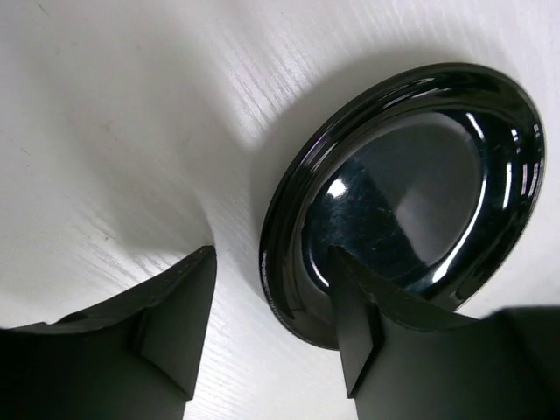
i need the depth for the black plate at (410, 185) Approximately 15.6 cm.
distance from camera to point (511, 202)? Around 17.2 cm.
What's the straight distance from point (115, 247) over to point (29, 318)? Just about 4.6 cm.
What's the camera's distance to point (115, 247)? That's 13.2 cm.
Say the depth of point (139, 250). About 13.6 cm from the camera.
How far from the camera would you say point (29, 318) is? Somewhere near 13.4 cm.
Order point (388, 151) and point (15, 109) by distance to the camera: which is closest? Point (15, 109) is in front.
If I'm looking through this camera, how far away is point (179, 52)? Roughly 10.8 cm from the viewpoint.
